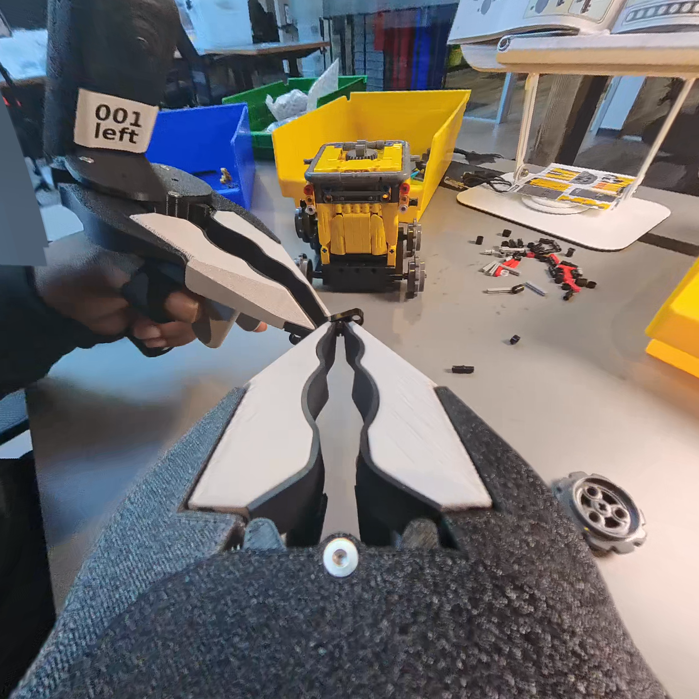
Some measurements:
**Looking at this photo, what's the depth of pixel (x=248, y=327) (mm)?**
204

**Looking at this photo, what's the depth of the grey wheel hub @ (x=599, y=511) (mm)?**
163

**Looking at this photo, what's the depth of pixel (x=569, y=37) (mm)?**
309

**Looking at this photo, what's the depth of the yellow brick-built vehicle @ (x=358, y=218) (mm)?**
274

**Looking at this photo, what's the depth of pixel (x=416, y=519) (mm)?**
65

**Looking at this photo, what's the depth of the booklet stand @ (x=567, y=214) (mm)?**
412

**What distance separates pixel (x=206, y=281) from the camera (mm)?**
142

